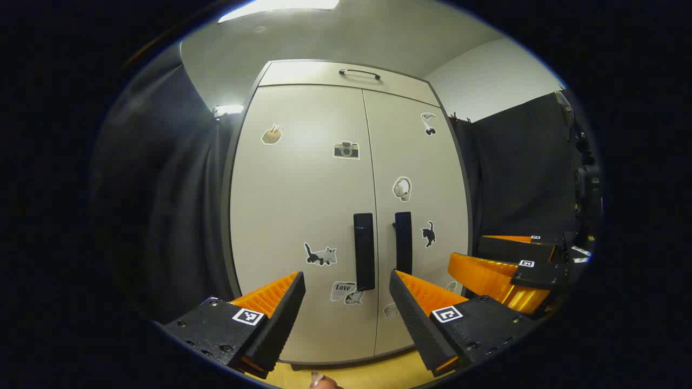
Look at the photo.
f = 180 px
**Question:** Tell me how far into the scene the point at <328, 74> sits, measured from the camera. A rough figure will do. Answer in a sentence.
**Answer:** As far as I can tell, the point at <328, 74> is 0.34 metres from the camera.

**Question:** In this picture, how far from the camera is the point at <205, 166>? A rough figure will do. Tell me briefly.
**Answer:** The point at <205, 166> is at a depth of 0.68 metres.

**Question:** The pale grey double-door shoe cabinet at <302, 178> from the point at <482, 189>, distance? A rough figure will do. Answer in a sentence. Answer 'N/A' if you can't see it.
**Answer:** The direct distance between the pale grey double-door shoe cabinet at <302, 178> and the point at <482, 189> works out to 1.20 metres.

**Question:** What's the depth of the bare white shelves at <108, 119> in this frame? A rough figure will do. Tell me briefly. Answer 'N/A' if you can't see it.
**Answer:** N/A

